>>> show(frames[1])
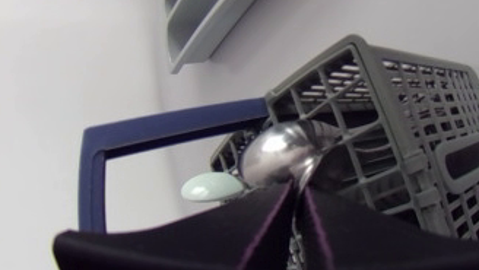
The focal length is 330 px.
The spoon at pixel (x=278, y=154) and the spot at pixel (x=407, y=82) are 59 millimeters apart.
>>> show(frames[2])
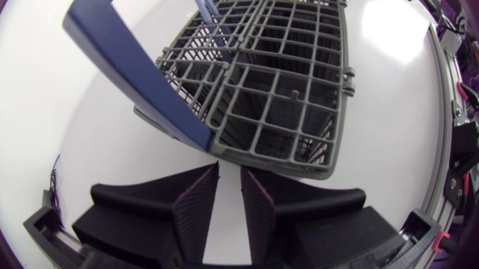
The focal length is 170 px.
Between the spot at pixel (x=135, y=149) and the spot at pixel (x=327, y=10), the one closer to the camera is the spot at pixel (x=327, y=10).
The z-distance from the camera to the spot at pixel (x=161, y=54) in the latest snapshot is 346 millimeters.
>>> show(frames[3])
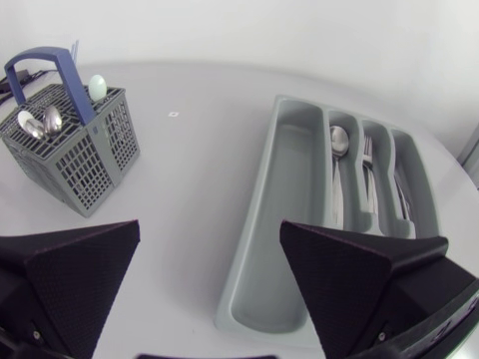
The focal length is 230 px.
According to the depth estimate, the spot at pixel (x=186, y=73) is 547 millimeters from the camera.
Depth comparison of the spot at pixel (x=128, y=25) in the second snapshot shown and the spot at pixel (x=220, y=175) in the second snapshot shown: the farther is the spot at pixel (x=128, y=25) in the second snapshot shown.
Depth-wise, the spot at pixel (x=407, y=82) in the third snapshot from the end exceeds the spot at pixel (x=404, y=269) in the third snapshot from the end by 83 millimeters.
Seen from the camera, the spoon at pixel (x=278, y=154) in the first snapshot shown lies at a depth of 126 millimeters.
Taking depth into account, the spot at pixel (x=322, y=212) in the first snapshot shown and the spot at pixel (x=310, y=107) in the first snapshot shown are 77 millimeters apart.
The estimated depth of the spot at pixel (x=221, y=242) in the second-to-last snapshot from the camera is 172 millimeters.
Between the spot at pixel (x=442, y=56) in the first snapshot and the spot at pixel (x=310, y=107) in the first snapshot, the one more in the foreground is the spot at pixel (x=310, y=107) in the first snapshot.
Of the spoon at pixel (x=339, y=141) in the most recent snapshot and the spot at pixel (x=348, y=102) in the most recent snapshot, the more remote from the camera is the spot at pixel (x=348, y=102) in the most recent snapshot.
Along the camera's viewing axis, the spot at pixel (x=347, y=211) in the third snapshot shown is 289 millimeters out.
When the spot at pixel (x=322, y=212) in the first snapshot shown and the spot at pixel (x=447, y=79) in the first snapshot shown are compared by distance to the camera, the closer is the spot at pixel (x=322, y=212) in the first snapshot shown.
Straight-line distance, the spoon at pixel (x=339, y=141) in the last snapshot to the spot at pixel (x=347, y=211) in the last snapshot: 129 millimeters.
